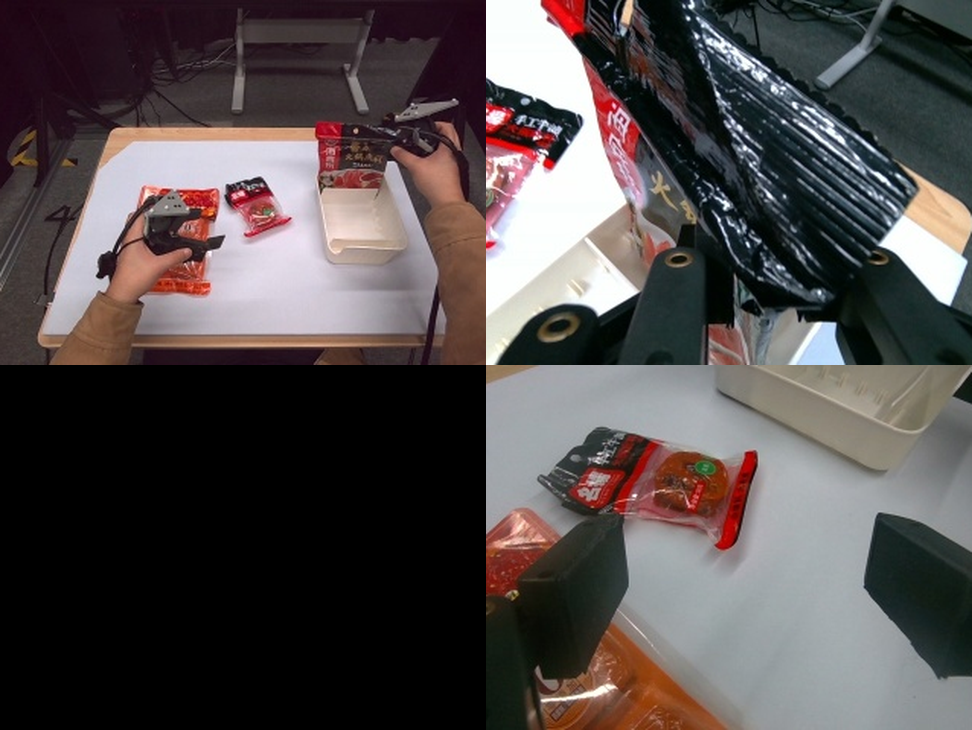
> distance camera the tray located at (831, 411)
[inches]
11.6 inches
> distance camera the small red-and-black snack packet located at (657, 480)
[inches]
10.0 inches
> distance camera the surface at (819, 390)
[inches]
15.8 inches
